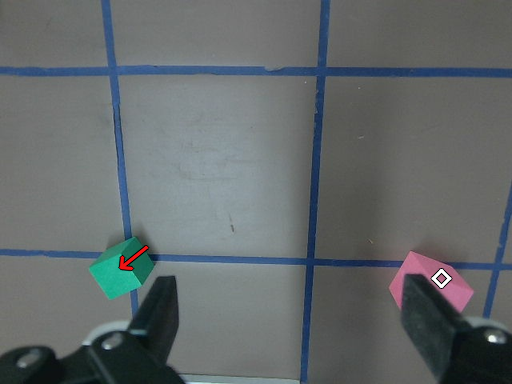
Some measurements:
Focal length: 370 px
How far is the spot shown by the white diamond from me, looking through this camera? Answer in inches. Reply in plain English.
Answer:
That's 16.9 inches.
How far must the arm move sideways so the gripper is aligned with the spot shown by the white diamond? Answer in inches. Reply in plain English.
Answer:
It comes to 7.5 inches to the right.
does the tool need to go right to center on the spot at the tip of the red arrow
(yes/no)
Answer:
no
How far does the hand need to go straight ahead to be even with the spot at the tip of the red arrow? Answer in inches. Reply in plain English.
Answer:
10.4 inches.
